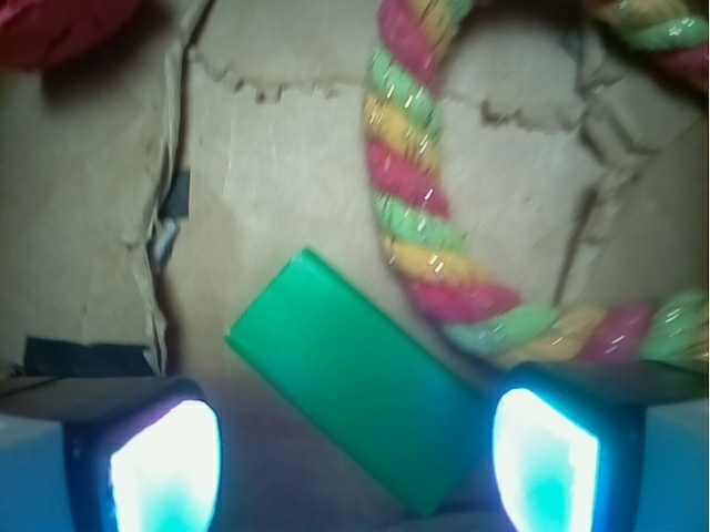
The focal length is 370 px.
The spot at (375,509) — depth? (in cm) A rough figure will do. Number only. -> 9
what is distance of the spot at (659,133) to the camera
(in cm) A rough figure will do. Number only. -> 8
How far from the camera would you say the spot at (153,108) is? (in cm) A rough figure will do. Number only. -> 10
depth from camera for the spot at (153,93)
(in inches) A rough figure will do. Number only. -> 4
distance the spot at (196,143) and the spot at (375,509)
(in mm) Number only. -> 107
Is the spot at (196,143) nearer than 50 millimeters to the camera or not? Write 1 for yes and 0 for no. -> 0
